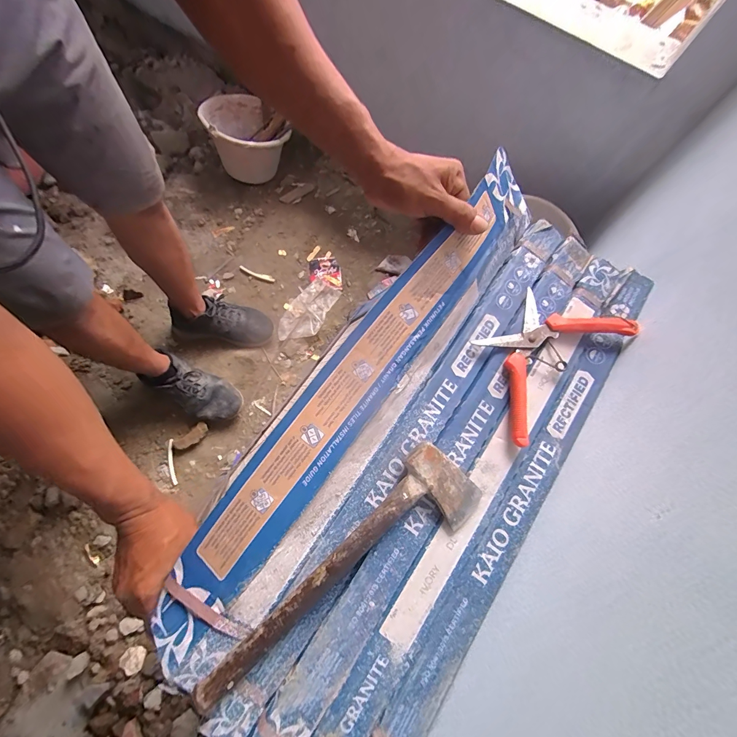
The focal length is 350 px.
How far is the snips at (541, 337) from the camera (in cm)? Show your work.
Edges: (633, 319), (512, 442)
True span ≈ 18.6 cm
Apparent span = sqrt((633 - 512)^2 + (442 - 319)^2) = 173 px
Distance = focal length * true span / apparent span = 350 * 18.6 / 173 = 37.6 cm
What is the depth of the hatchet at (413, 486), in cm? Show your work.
Edges: (445, 455), (205, 715)
True span ≈ 31.3 cm
Apparent span = sqrt((445 - 205)^2 + (715 - 455)^2) = 354 px
Distance = focal length * true span / apparent span = 350 * 31.3 / 354 = 30.9 cm
